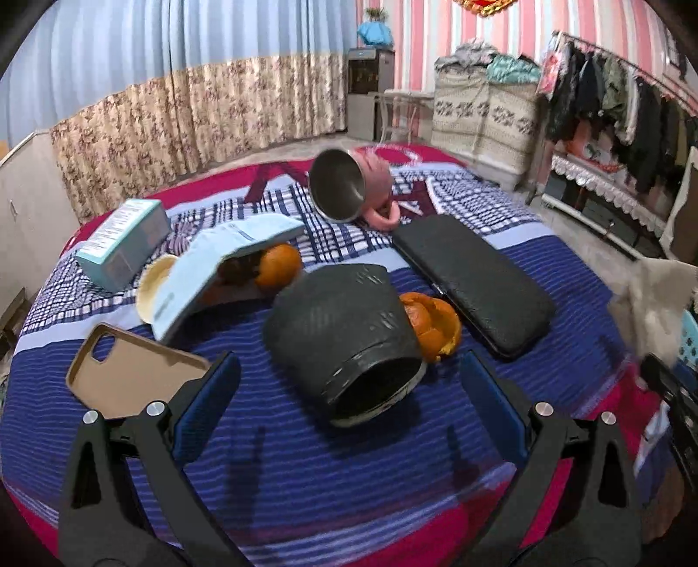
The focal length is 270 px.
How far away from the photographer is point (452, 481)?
10.3 cm

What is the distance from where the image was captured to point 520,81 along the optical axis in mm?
1106

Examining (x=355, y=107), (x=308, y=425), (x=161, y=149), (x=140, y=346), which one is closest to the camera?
(x=308, y=425)

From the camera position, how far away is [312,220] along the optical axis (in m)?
0.276

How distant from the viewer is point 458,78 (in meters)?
1.400

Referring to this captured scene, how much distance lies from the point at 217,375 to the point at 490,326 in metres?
0.167

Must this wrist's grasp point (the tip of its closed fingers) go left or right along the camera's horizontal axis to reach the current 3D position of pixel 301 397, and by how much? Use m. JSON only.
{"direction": "left", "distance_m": 0.027}

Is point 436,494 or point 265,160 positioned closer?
point 436,494

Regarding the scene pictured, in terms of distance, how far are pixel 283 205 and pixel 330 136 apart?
272.6 cm

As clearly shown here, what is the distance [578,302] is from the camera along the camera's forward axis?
191 millimetres

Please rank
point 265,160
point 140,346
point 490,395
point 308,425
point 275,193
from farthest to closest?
point 265,160
point 275,193
point 140,346
point 308,425
point 490,395

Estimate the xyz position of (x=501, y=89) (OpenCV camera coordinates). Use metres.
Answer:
(1.015, -1.247, 1.244)

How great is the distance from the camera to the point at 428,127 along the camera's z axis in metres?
2.119

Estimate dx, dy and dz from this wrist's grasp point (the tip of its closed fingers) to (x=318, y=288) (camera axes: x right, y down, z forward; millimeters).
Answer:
(-15, -29, 10)

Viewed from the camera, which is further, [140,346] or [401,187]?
[401,187]

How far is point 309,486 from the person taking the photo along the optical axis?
0.340 feet

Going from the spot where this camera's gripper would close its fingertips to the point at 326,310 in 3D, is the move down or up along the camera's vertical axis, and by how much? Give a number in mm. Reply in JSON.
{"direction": "up", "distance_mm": 19}

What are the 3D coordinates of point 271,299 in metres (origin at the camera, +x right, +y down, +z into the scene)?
(-0.060, 0.017, 0.205)

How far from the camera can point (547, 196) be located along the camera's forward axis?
1.490 meters

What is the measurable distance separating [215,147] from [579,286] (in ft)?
8.153

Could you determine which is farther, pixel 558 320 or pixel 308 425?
pixel 558 320

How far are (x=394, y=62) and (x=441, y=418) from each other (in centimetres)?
294.9

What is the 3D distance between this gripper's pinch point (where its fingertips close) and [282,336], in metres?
0.034

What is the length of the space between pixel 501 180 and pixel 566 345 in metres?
1.914

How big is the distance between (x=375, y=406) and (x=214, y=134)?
2.438 metres

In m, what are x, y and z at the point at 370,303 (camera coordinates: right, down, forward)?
(0.010, 0.013, 0.132)

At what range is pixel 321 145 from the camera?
236.2 centimetres
